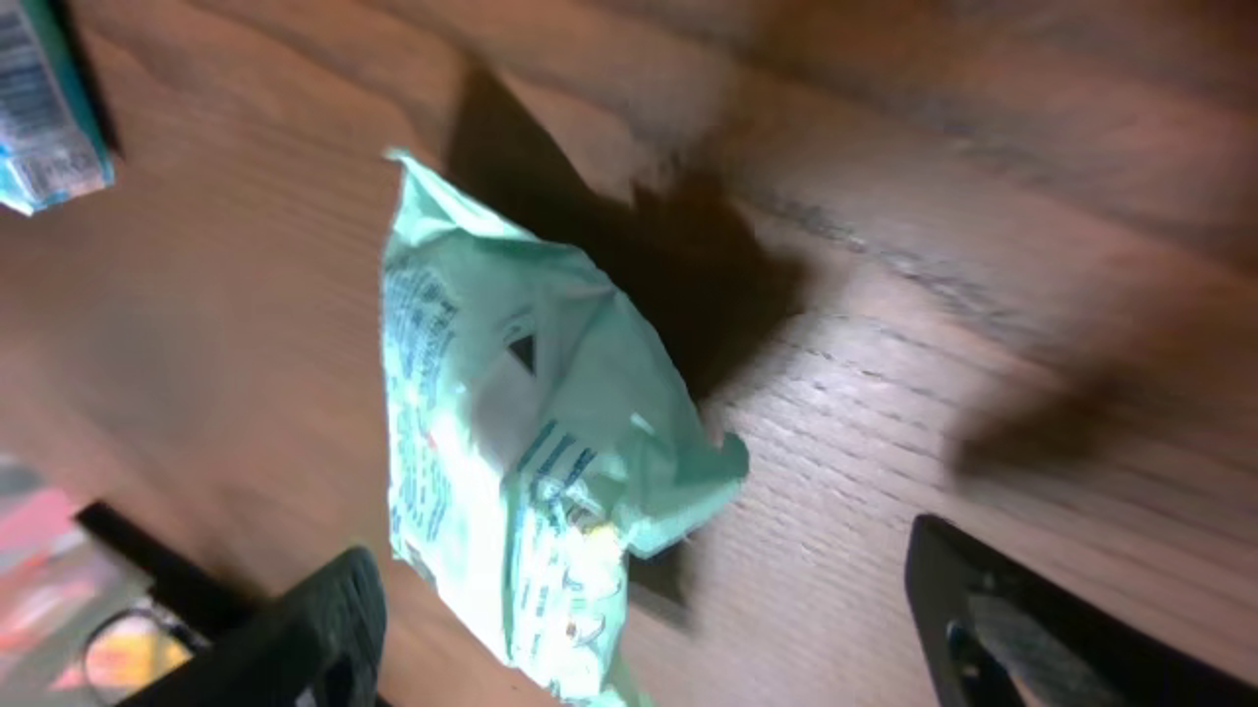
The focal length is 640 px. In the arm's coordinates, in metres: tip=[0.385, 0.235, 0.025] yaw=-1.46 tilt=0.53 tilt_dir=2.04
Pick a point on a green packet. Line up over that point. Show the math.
Green packet: at (533, 493)
Spot straight below the gripper: (622, 584)
Error right in the image ~ -0.010 m
Error up in the image ~ 0.020 m
Image right, in the arm's axes = (cos(yaw), sin(yaw)) = (cos(-1.46), sin(-1.46)) = (0.111, -0.994)
Image up, in the arm's axes = (-sin(yaw), cos(yaw)) = (0.994, 0.111)
Move = error right * image right + error up * image up = -0.010 * (0.111, -0.994) + 0.020 * (0.994, 0.111) = (0.019, 0.012) m
New position = tip + move = (0.385, 0.235) + (0.019, 0.012) = (0.404, 0.247) m
Length of the move = sqrt(0.019**2 + 0.012**2) = 0.022 m
Lined up before moving (within 0.02 m)? 0.022 >= 0.02, so no
